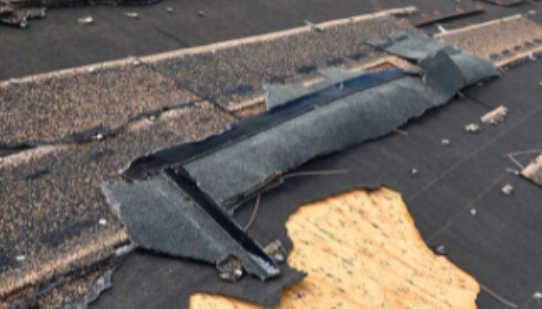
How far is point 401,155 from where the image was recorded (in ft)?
8.96

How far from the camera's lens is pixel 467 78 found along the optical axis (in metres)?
3.68

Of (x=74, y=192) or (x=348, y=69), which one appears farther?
(x=348, y=69)

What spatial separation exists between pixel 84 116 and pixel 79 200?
23.8 inches

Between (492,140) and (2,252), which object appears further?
(492,140)

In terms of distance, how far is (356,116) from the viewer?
112 inches

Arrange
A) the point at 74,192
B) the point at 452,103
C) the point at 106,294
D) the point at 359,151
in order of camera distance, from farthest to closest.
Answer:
the point at 452,103 → the point at 359,151 → the point at 74,192 → the point at 106,294

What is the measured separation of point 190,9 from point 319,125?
71.2 inches

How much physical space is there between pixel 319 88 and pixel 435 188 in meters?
0.86

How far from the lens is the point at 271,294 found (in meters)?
1.74

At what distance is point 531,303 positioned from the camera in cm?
201

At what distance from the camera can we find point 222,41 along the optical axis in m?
3.61

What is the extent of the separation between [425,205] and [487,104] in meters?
1.40

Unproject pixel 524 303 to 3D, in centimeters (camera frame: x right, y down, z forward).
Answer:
(91, 53, 201)

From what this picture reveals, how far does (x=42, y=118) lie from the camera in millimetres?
2438

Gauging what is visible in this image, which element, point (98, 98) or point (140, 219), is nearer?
point (140, 219)

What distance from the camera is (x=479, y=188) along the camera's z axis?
104 inches

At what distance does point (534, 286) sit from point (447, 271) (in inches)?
14.0

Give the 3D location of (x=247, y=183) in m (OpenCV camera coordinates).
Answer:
(-0.08, 0.11, 2.22)

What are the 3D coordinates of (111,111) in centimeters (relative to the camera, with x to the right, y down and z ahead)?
(-65, -17, 257)

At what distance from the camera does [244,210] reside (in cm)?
209

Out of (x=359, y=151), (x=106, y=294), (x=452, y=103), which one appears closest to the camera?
(x=106, y=294)

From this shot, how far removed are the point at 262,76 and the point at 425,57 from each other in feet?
3.66
